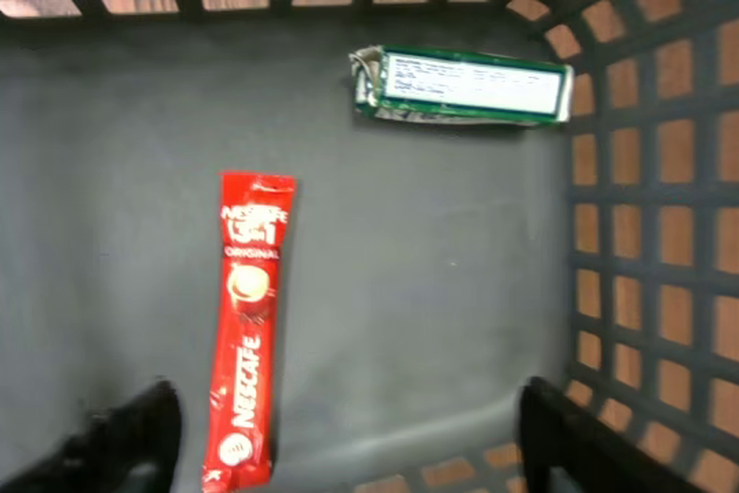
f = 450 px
If the hand keeps moving straight where it points, how far until the fingertips are level with the small red-and-white packet?
A. 7.7 inches
B. 5.1 inches
C. 11.7 inches
B. 5.1 inches
Up or down from the gripper's aim in the wrist cam: how far to the small red-and-white packet?
up: 0.1 inches
After a 8.8 inches push forward along its pointing axis, is the end effector still shy of the green-and-white Axe Brand box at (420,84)?
A. Yes
B. No
B. No
Does the green-and-white Axe Brand box appear on the right-hand side relative to the gripper?
A. No
B. Yes
B. Yes
